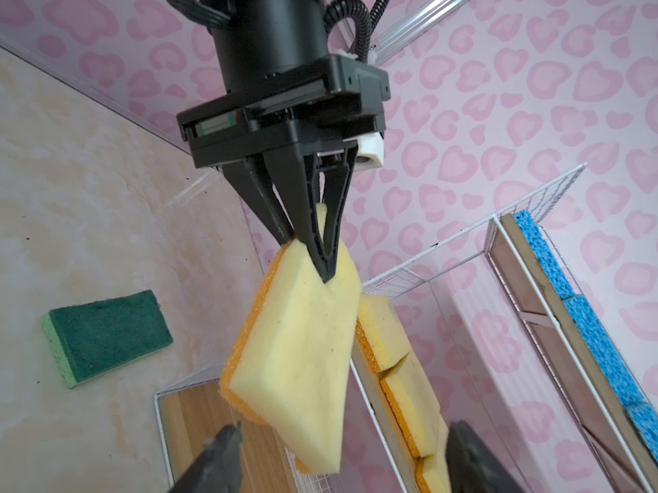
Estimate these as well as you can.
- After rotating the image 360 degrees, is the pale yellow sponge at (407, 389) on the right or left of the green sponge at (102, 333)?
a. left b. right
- b
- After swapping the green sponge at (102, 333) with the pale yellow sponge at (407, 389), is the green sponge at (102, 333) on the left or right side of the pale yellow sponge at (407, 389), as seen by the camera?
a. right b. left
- a
